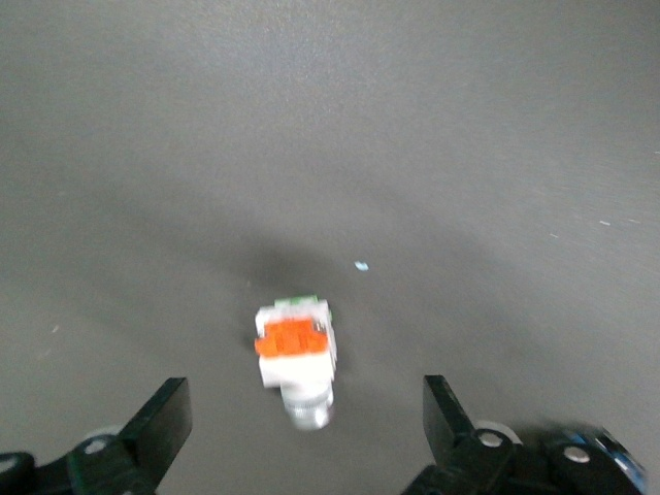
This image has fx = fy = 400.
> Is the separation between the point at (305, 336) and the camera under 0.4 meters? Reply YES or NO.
YES.
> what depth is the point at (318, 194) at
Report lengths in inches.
8.0 inches.
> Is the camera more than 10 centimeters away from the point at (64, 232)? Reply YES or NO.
YES.
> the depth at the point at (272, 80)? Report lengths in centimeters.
19.1 centimeters.
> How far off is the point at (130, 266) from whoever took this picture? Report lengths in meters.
0.221 meters.
